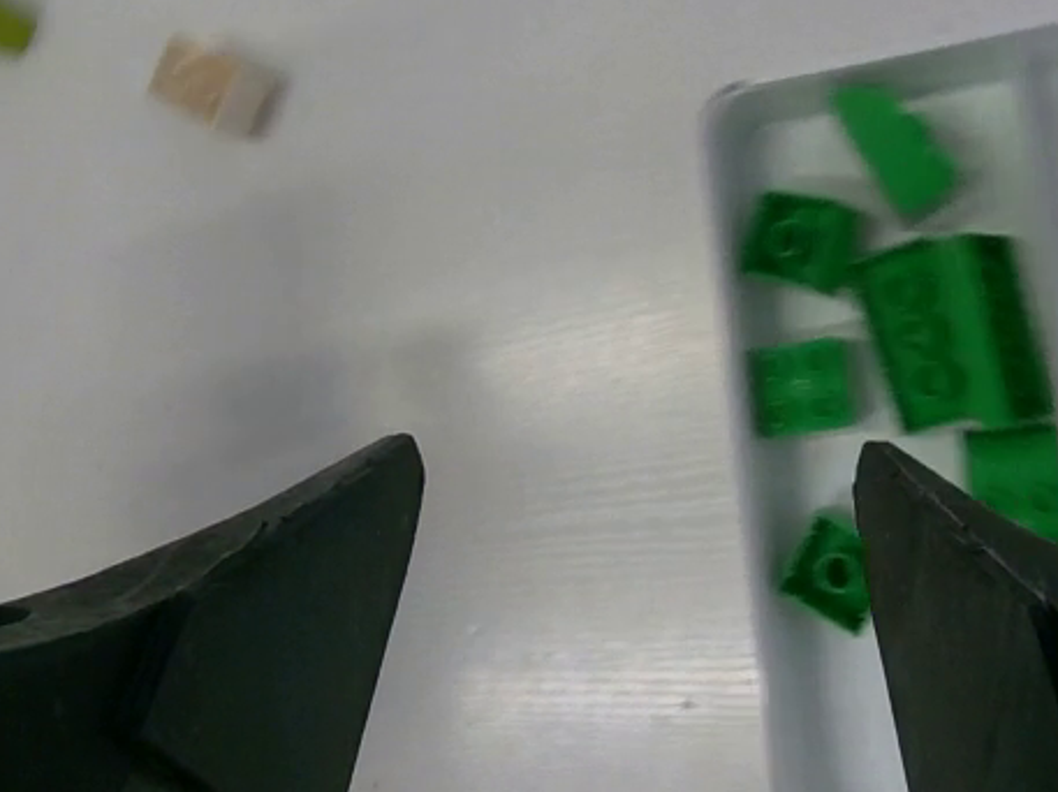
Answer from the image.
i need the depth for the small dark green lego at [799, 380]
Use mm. ~309 millimeters.
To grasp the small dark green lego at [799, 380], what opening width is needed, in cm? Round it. ~4 centimeters.
